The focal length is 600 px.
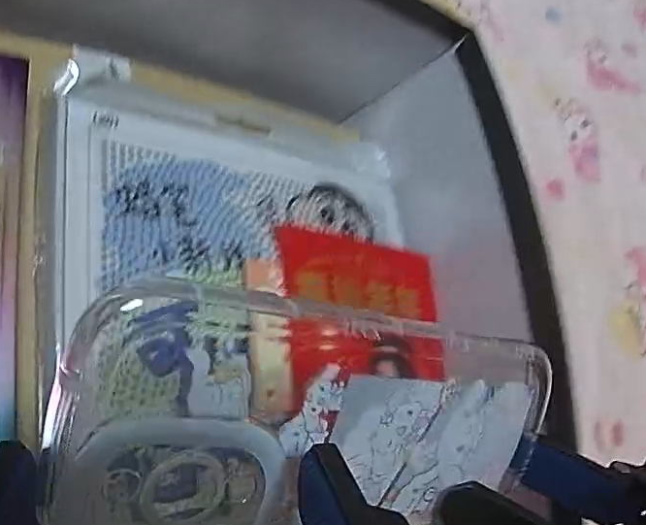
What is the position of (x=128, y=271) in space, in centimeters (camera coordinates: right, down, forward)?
(-6.0, 0.2, 17.7)

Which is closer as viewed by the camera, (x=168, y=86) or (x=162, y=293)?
(x=162, y=293)

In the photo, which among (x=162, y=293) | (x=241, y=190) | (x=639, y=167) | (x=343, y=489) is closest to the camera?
(x=343, y=489)

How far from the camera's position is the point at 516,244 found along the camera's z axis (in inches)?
9.60

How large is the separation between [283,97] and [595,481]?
221mm

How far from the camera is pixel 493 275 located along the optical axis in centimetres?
25.0

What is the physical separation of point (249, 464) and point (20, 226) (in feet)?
0.31

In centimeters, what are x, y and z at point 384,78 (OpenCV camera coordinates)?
(3.4, -9.2, 29.2)

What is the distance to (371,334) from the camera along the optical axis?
150 mm

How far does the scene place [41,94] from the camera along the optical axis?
17.6 centimetres

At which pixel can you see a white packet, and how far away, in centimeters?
(216, 156), 21.7 centimeters

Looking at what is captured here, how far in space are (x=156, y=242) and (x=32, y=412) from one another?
0.228ft

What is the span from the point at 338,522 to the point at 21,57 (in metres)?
0.17

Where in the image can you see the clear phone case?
(265, 409)

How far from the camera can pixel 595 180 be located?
17.86 inches

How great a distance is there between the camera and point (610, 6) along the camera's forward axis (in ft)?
2.08

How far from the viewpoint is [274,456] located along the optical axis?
125 millimetres

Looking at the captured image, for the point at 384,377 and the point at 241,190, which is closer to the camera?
the point at 384,377

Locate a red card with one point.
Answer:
(362, 282)

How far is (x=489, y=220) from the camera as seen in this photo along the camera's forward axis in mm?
255
